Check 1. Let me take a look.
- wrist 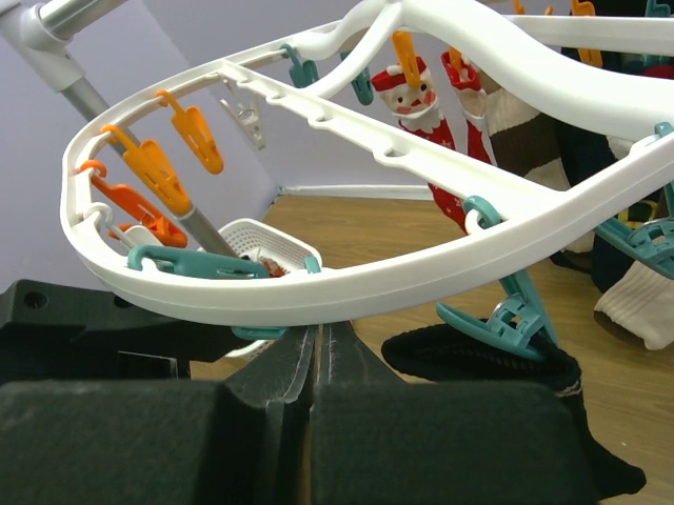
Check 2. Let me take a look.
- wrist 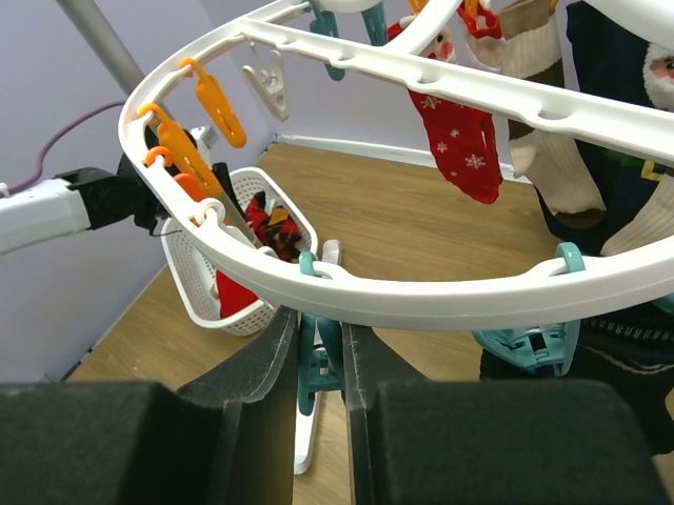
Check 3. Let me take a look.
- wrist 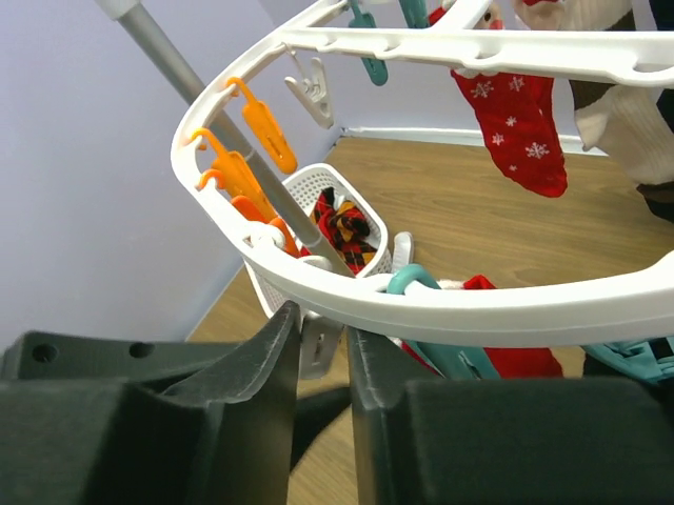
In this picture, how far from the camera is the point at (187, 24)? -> 767 mm
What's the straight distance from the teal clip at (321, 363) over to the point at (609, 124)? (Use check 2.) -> 116 mm
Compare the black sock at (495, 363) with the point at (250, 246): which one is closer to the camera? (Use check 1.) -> the black sock at (495, 363)
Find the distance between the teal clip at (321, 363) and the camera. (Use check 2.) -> 129 mm
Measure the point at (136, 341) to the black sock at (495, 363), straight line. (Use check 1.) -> 151 mm
